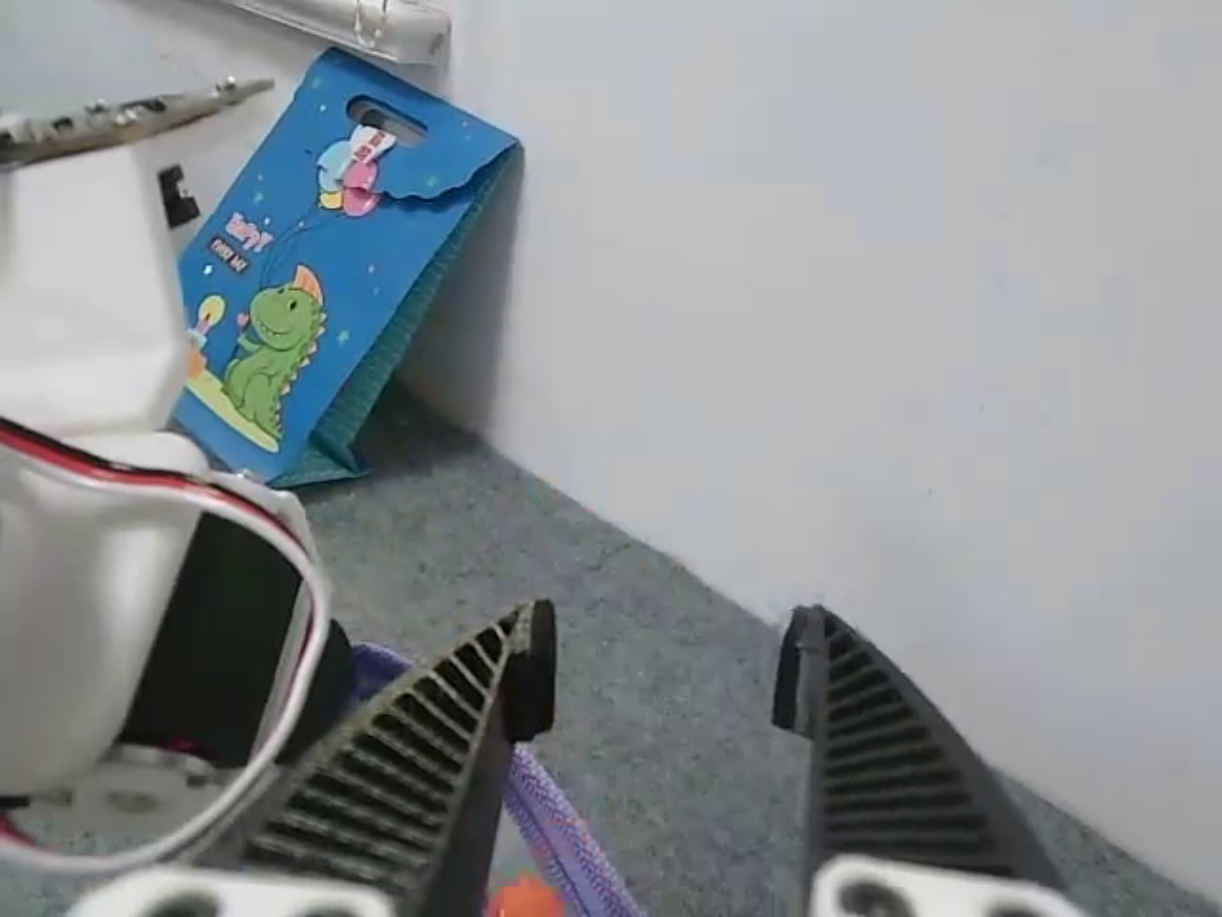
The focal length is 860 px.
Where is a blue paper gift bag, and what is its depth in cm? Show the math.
Pixel: (316, 266)
Opposite edges: (225, 462), (405, 85)
Apparent size = √((405 − 225)² + (462 − 85)²) = 418 px
Physical size ≈ 28.9 cm
Depth = focal length × physical size / apparent size = 860 × 28.9 / 418 = 59.5 cm
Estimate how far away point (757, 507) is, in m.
0.529
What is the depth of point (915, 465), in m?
0.459
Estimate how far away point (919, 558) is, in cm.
47.5
